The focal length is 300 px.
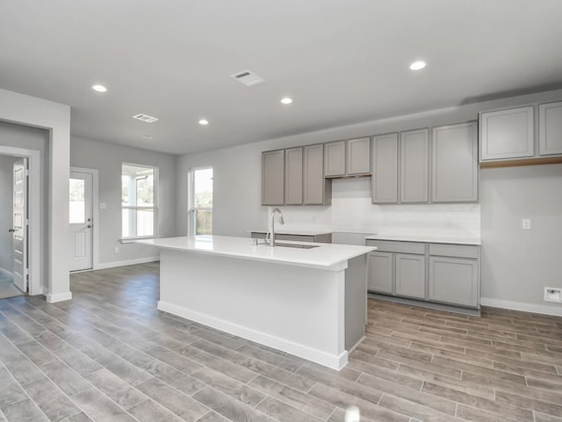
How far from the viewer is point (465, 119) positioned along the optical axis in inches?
158

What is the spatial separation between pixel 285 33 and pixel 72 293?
4551mm

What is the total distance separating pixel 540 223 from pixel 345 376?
3.10m

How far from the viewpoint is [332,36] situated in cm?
243

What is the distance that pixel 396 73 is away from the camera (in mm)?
3091

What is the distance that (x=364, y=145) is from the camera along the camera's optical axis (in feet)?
14.7

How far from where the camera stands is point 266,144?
6.01 metres

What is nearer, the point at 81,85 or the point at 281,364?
the point at 281,364

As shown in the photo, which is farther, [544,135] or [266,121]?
[266,121]

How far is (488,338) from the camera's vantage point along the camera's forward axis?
2905mm

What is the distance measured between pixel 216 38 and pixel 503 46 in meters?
2.40

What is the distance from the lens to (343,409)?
1.86 m

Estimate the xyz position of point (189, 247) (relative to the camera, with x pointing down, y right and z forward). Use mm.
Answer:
(354, -890, 2913)

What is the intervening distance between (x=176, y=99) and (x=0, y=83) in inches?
74.2

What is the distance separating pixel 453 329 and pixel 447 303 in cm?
59

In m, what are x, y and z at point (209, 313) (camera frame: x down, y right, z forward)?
(1.09, -0.76, 3.20)

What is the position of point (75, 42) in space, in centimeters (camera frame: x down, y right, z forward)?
(-142, -173, 252)

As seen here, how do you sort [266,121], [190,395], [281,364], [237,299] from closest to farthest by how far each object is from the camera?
[190,395]
[281,364]
[237,299]
[266,121]

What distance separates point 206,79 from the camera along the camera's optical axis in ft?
10.6

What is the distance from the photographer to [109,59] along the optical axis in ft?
9.25

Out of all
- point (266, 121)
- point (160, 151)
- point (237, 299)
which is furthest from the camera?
point (160, 151)

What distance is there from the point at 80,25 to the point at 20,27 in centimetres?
49

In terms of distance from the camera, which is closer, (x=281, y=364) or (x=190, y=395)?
(x=190, y=395)
